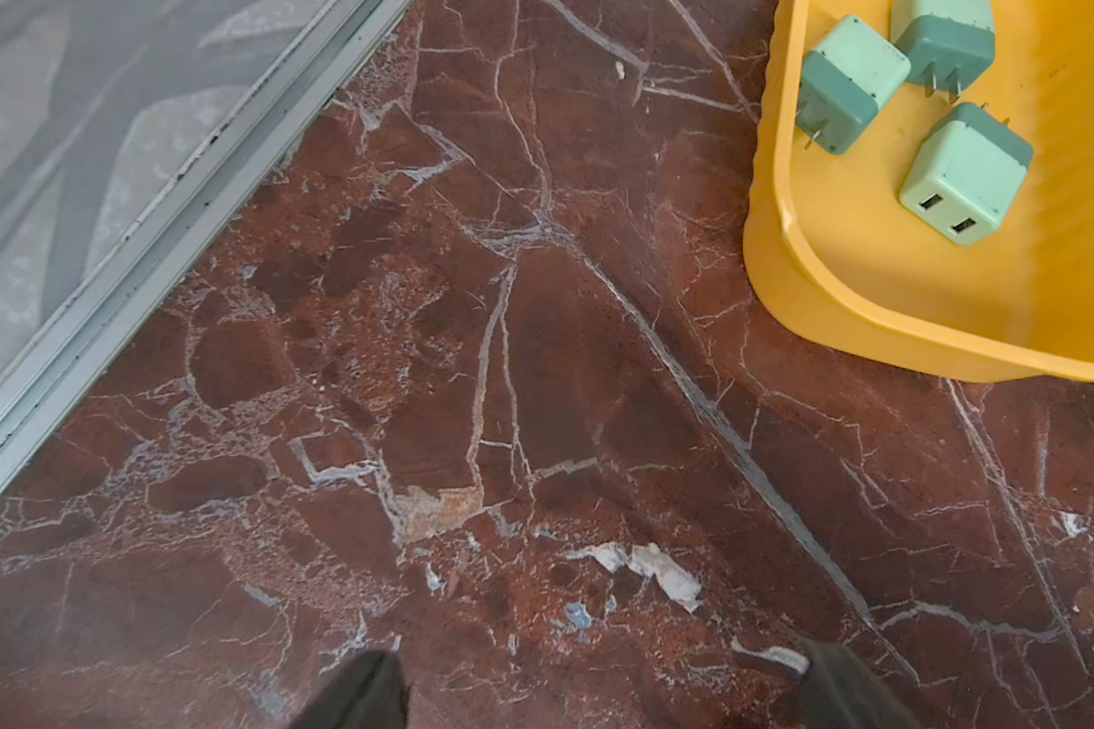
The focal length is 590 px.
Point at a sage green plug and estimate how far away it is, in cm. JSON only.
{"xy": [966, 179], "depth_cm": 26.0}
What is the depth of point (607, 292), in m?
0.257
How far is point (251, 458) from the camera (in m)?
0.223
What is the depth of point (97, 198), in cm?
26.4
